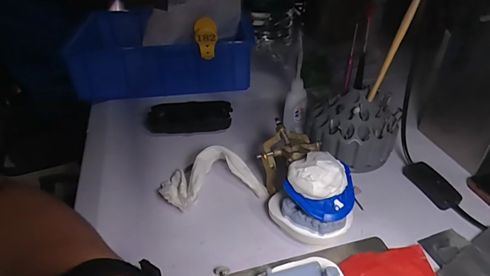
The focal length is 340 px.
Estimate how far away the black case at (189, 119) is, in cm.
48.5
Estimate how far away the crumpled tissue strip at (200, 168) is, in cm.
37.5
